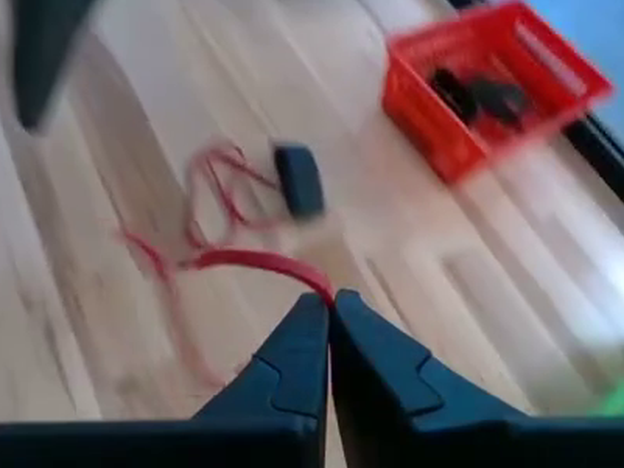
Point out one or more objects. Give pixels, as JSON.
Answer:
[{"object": "red band", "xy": [246, 258]}]

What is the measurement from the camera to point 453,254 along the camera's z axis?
13.68 inches

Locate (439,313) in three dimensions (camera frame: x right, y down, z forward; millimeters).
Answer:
(80, 50, 323)

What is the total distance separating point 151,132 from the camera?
333mm

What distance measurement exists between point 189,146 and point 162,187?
0.122 feet

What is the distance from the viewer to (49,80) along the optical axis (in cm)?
13.8

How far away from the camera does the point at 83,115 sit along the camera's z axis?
0.325 meters

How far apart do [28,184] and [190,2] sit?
20.6cm

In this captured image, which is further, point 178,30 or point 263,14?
point 263,14

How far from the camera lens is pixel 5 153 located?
0.298m

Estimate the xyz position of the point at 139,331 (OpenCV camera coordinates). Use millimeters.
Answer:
(-94, 53, 269)

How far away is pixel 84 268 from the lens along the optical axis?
0.911 ft

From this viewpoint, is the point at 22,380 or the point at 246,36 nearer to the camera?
the point at 22,380

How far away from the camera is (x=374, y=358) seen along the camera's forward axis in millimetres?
74

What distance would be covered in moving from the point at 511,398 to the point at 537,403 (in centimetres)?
1.7

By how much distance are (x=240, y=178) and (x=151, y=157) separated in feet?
0.194

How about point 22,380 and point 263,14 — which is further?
point 263,14

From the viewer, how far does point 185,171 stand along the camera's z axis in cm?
32.5
